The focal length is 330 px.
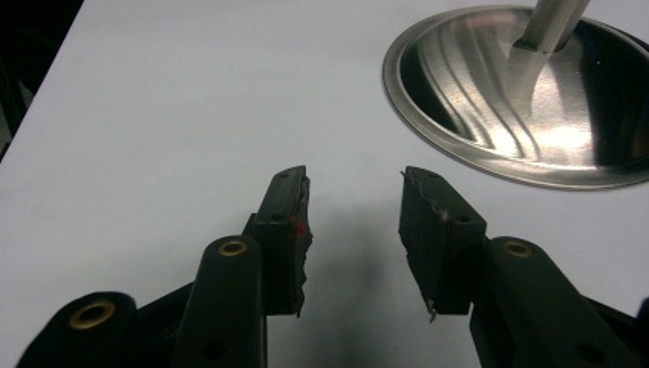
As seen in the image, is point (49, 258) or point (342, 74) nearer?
point (49, 258)

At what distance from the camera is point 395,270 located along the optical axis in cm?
11.7

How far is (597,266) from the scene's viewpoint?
11.2 cm

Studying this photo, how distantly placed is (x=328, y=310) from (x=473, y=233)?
2.40 inches

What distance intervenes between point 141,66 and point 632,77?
26.8cm

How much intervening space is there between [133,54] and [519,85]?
0.229m

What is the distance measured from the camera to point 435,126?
15.1 cm

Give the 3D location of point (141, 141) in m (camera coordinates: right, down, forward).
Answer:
(-0.091, -0.021, 0.165)

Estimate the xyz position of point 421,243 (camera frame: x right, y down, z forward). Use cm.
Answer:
(2.4, 1.4, 8.1)

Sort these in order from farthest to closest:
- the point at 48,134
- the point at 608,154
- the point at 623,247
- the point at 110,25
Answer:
the point at 110,25 → the point at 48,134 → the point at 608,154 → the point at 623,247

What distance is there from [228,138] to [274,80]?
0.158 ft

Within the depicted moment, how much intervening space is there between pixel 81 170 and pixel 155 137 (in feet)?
0.118

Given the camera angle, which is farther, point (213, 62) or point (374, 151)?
point (213, 62)

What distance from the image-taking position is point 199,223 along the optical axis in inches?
5.29

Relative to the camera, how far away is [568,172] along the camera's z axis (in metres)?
0.133

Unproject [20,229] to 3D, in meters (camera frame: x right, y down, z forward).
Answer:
(-0.128, 0.019, 0.139)

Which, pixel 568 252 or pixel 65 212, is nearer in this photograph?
pixel 568 252

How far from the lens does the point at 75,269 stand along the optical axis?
12.6 centimetres

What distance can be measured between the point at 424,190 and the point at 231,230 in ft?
0.264

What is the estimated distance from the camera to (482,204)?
130 millimetres

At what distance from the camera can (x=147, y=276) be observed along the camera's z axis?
0.122 meters

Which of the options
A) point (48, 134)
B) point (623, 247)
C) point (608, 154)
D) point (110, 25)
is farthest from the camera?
point (110, 25)

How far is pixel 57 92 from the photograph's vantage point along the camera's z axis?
0.642 feet
